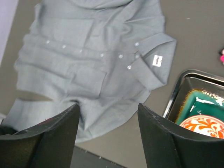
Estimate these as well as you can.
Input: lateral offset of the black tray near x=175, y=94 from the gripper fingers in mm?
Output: right: 181
